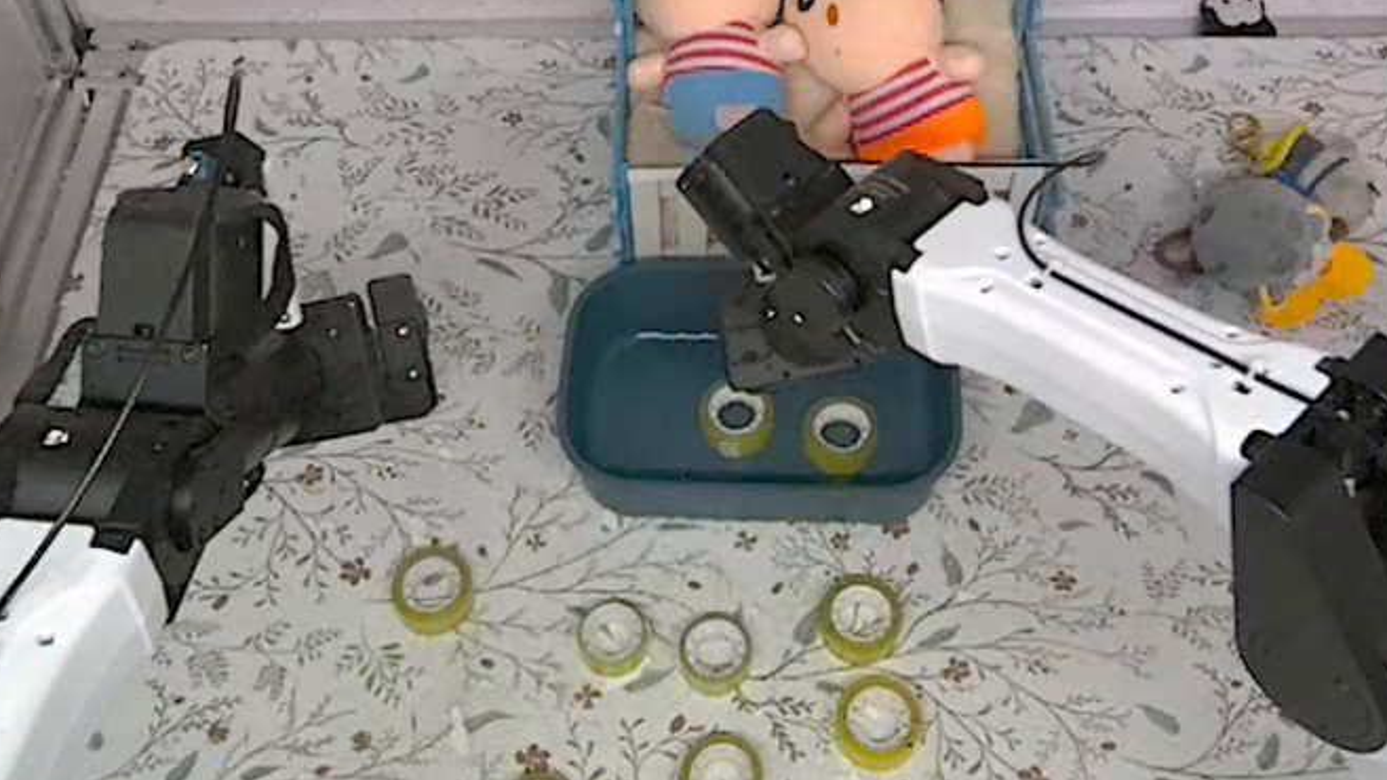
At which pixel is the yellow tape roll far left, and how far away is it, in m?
(433, 589), 0.945 m
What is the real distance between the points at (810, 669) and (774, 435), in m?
0.151
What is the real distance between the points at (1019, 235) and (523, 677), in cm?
43.7
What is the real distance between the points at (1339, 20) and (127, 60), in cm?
97.9
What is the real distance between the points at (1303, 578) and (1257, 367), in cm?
7.8
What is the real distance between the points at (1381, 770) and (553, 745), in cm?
46.9
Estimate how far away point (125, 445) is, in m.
0.506
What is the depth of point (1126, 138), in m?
1.182
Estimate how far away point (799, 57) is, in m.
1.062
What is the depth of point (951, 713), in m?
0.895
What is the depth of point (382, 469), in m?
0.997
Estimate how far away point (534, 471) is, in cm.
99.6
